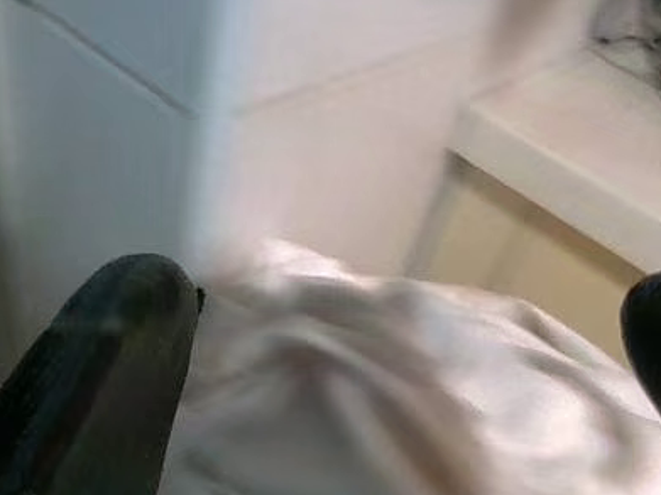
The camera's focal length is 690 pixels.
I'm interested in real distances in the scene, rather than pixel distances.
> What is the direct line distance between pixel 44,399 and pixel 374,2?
0.236 m.
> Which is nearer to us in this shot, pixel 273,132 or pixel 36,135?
Pixel 273,132.
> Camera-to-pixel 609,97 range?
0.509 m.
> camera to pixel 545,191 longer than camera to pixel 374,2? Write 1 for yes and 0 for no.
1
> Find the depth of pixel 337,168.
0.329 m.
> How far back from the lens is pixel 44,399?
0.065 m.
